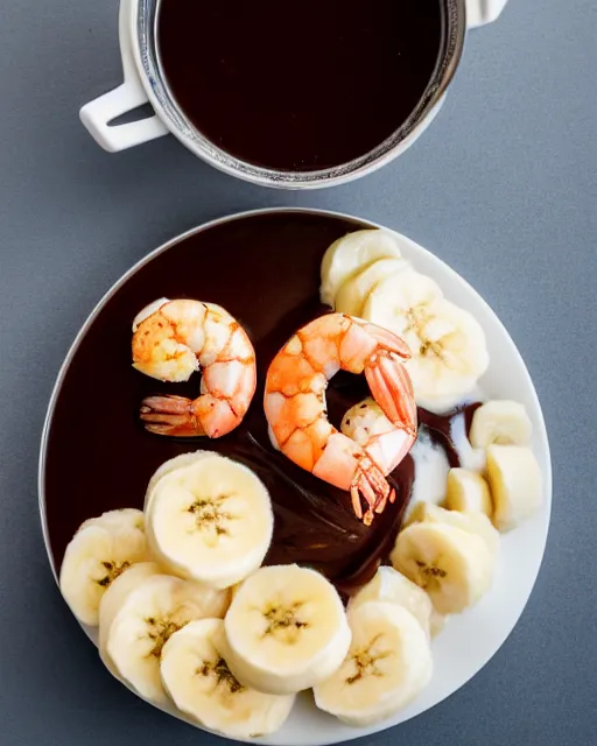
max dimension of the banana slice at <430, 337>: 3.9 cm
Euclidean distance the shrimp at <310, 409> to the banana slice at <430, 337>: 4.4 cm
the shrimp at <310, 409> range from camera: 44.1 cm
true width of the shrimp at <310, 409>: 3.9 cm
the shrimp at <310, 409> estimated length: 5.7 cm
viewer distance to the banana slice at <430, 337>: 46.1 cm
